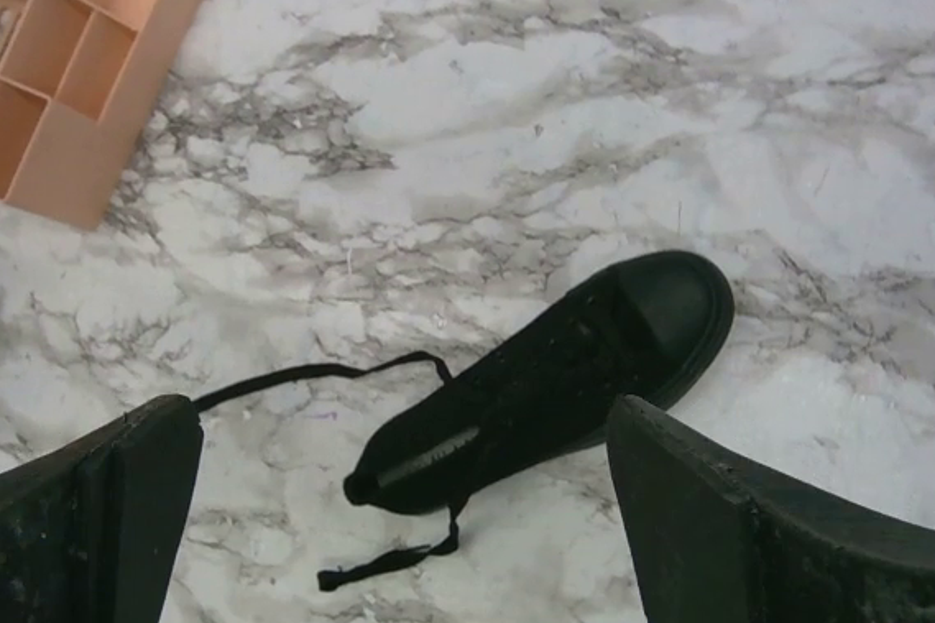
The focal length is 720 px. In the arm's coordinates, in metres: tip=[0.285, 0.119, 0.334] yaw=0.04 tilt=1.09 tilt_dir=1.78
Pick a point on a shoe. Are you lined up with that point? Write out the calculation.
Shoe: at (631, 332)
Going straight down, the gripper lands at: (573, 439)
Gap right in the picture: about 0.037 m
Gap up in the picture: about 0.059 m
Picture right, in the arm's axes = (cos(yaw), sin(yaw)) = (cos(0.04), sin(0.04)) = (0.999, 0.040)
Picture up, in the arm's axes = (-sin(yaw), cos(yaw)) = (-0.040, 0.999)
Move = gap right * picture right + gap up * picture up = 0.037 * (0.999, 0.040) + 0.059 * (-0.040, 0.999) = (0.035, 0.060) m
New position = tip + move = (0.285, 0.119) + (0.035, 0.060) = (0.320, 0.179) m
Distance to move = sqrt(0.035^2 + 0.060^2) = 0.069 m
Lined up (within 0.02 m)? 0.069 >= 0.02, so no
